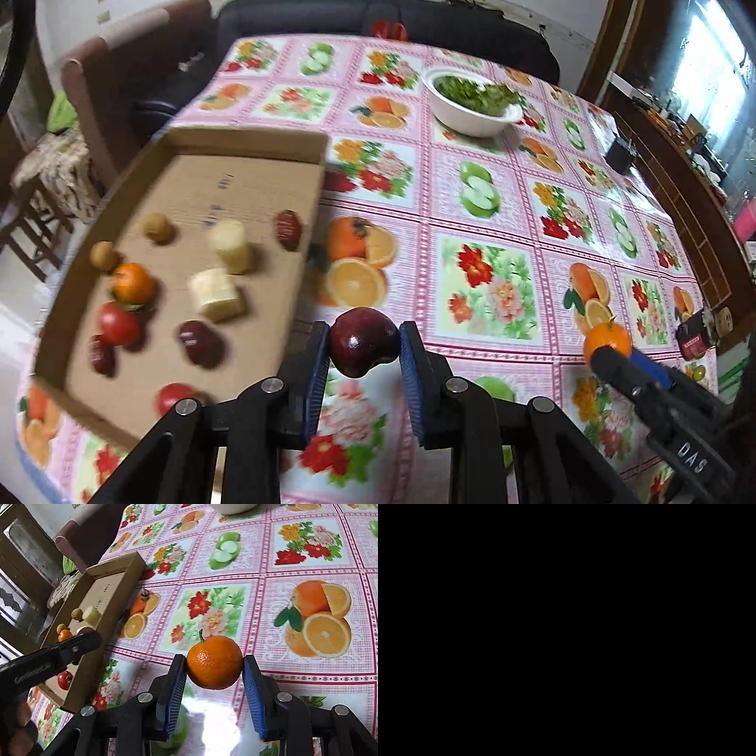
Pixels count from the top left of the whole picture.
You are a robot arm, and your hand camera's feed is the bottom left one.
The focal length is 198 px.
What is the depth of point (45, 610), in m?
2.32
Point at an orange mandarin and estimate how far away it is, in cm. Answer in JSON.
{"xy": [214, 666], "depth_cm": 11.0}
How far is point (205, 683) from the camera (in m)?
0.11
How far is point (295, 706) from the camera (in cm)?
7.2
